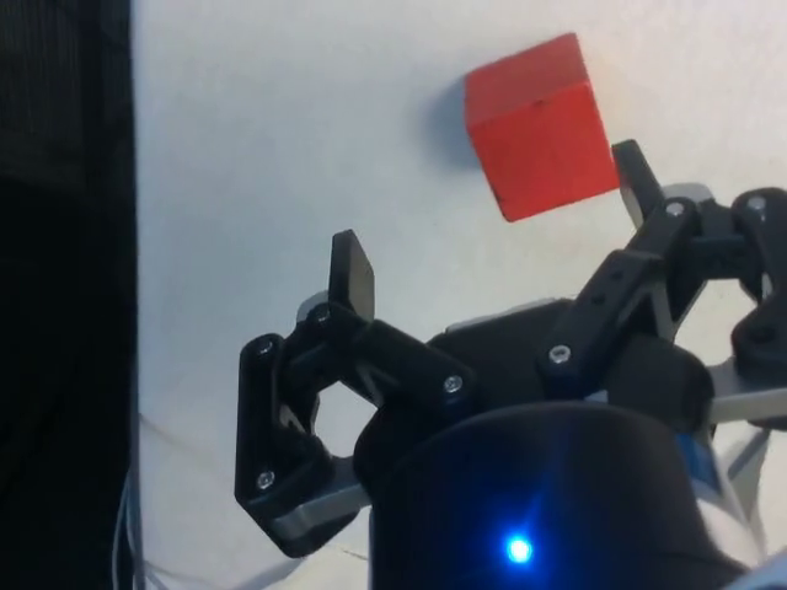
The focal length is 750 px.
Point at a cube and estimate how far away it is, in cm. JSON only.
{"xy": [539, 127], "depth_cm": 28.5}
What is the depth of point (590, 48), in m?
0.317
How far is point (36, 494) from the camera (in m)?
0.885
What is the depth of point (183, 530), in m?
0.566
